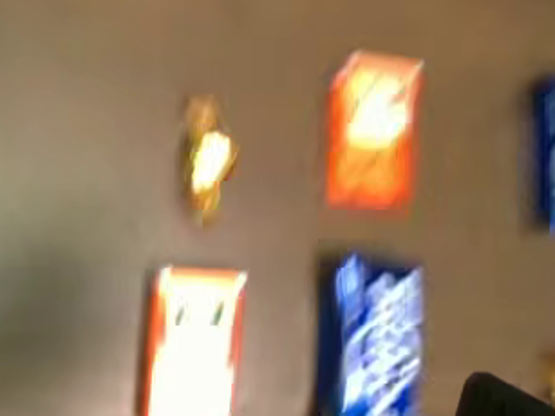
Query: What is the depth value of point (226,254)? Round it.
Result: 0.27 metres
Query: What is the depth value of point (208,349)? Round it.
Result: 0.25 metres
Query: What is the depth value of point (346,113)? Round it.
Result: 0.30 metres
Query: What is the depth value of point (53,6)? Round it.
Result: 0.25 metres
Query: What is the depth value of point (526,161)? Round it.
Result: 0.34 metres
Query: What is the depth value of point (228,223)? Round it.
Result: 0.27 metres
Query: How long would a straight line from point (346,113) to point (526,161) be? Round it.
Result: 0.11 metres
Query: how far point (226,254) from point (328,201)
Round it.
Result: 0.06 metres
